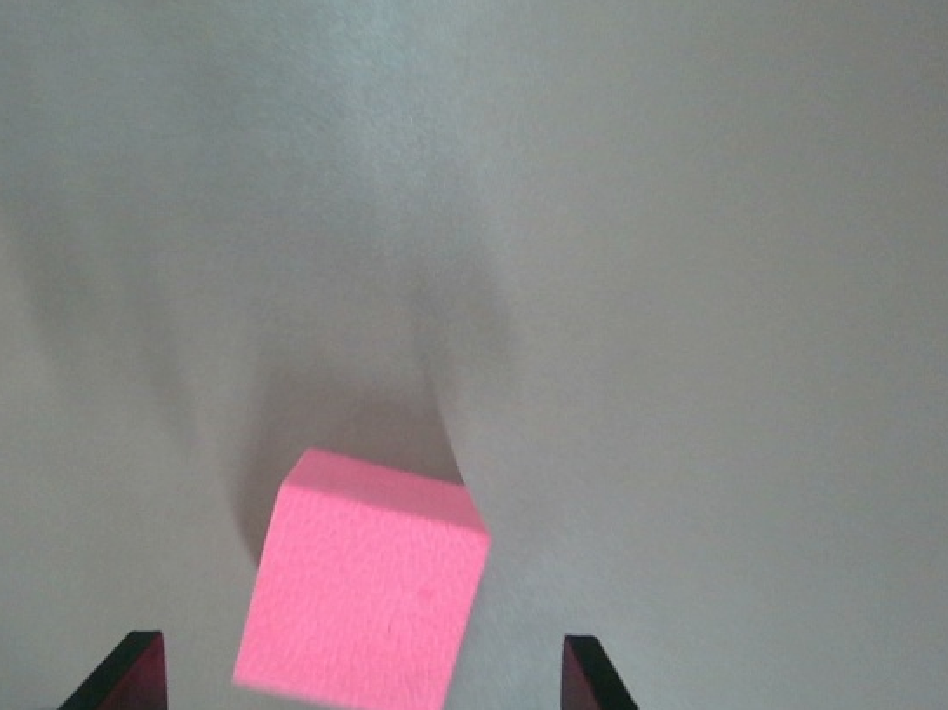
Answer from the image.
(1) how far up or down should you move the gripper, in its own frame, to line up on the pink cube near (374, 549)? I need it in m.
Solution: up: 0.025
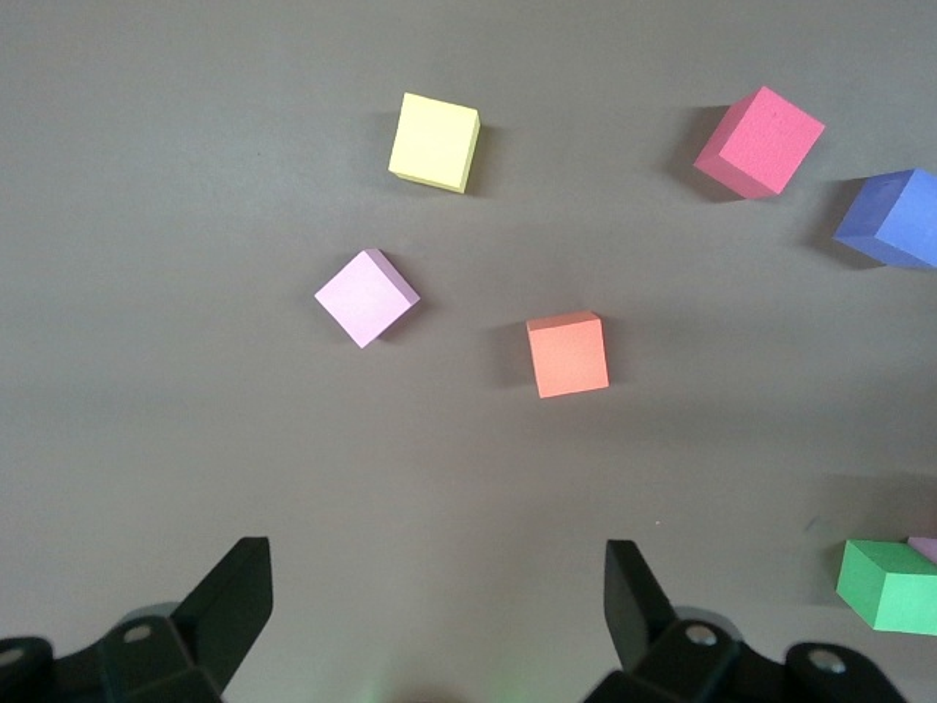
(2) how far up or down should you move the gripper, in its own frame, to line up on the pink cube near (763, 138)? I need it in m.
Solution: up: 0.210
